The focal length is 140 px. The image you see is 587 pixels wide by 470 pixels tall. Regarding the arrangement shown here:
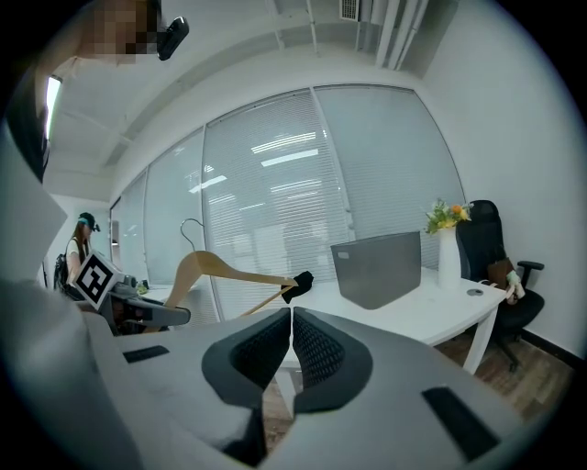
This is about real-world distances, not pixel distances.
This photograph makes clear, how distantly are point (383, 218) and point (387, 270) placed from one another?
0.525 meters

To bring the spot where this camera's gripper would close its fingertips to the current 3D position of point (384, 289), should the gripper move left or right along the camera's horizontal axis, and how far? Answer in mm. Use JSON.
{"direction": "right", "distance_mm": 319}

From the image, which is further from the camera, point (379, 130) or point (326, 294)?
point (379, 130)

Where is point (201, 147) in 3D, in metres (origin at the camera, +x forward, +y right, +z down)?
(1.041, -0.885, -0.859)

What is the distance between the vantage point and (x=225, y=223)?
977 mm

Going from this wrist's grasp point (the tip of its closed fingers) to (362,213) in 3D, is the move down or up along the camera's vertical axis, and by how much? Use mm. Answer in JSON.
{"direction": "up", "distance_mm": 203}

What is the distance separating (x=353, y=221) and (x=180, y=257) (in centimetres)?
146.8

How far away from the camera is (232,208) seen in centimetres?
96.9

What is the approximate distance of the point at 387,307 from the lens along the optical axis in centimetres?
39.6

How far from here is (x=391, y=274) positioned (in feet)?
1.356

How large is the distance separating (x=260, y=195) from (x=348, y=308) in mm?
856

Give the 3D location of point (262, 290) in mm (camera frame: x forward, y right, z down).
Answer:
(920, -217, 375)

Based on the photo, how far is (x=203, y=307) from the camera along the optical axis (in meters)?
1.010

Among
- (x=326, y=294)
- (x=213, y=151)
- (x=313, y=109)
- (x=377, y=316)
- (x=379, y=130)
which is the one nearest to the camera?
(x=377, y=316)

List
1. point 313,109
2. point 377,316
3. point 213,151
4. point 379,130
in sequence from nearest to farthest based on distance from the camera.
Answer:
point 377,316 < point 379,130 < point 313,109 < point 213,151

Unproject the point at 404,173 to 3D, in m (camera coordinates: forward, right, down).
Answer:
(0.767, 0.781, -0.443)

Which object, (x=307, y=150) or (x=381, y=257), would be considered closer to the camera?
(x=381, y=257)

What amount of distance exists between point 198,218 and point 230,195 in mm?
357

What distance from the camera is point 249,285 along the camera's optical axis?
0.936 m

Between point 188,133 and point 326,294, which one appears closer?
point 326,294

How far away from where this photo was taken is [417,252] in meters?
0.449

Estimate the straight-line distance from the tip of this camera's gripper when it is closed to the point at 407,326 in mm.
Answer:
401

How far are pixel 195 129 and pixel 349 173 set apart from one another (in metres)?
1.605

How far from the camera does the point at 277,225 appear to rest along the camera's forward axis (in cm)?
91.0

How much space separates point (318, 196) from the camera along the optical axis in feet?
2.850

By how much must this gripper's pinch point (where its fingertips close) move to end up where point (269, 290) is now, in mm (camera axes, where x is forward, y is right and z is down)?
(805, -163, 317)

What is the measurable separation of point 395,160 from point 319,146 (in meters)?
0.558
